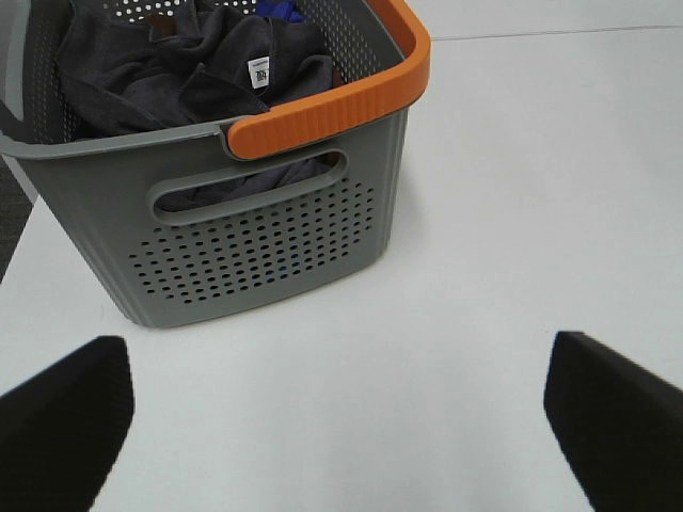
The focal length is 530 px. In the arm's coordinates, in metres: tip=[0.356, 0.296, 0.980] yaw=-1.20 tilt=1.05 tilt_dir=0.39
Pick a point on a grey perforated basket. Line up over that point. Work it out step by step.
Grey perforated basket: pixel (257, 239)
Where the gripper would land: below the picture
Error right in the picture: about -0.056 m
Error up in the picture: about 0.168 m
Picture right, in the arm's axes = (cos(yaw), sin(yaw)) = (cos(-1.20), sin(-1.20)) = (0.362, -0.932)
Picture up, in the arm's axes = (-sin(yaw), cos(yaw)) = (0.932, 0.362)
Move = error right * picture right + error up * picture up = -0.056 * (0.362, -0.932) + 0.168 * (0.932, 0.362) = (0.136, 0.113) m
Target = tip + move = (0.356, 0.296) + (0.136, 0.113) = (0.492, 0.409) m
Length of the move = sqrt(0.136^2 + 0.113^2) = 0.177 m
Lined up already (within 0.02 m)? 0.177 >= 0.02, so no
